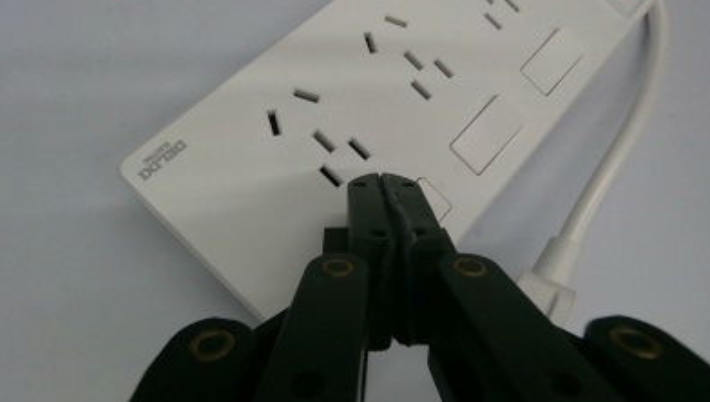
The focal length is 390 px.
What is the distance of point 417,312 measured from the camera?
0.079 m

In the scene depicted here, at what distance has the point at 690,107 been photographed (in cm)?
19.4

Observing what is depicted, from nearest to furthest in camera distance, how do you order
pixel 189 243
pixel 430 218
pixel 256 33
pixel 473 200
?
pixel 430 218
pixel 189 243
pixel 473 200
pixel 256 33

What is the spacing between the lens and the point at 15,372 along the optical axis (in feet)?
0.360

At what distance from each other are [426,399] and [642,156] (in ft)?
0.480

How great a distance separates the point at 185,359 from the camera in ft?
0.186

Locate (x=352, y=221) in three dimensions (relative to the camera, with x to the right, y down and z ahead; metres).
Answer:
(-0.001, 0.005, 0.085)

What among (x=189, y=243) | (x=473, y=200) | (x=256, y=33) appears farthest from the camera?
(x=256, y=33)

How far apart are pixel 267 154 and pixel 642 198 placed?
0.164m

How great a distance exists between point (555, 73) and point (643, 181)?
2.90 inches

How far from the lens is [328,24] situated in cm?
13.2

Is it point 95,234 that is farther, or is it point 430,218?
point 95,234

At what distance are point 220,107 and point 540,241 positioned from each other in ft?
0.424

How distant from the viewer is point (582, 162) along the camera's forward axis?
171mm

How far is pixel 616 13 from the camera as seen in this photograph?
0.530 feet

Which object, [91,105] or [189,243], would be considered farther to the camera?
[91,105]

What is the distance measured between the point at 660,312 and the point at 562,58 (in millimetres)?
111

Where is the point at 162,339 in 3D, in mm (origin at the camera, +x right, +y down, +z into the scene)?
(-59, 43, 120)

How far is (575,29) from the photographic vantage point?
155 mm

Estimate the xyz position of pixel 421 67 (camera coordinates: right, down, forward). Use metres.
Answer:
(0.023, -0.046, 0.135)

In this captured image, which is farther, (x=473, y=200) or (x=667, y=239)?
(x=667, y=239)

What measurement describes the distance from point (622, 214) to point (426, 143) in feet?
0.340

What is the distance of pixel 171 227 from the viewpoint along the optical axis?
0.348ft
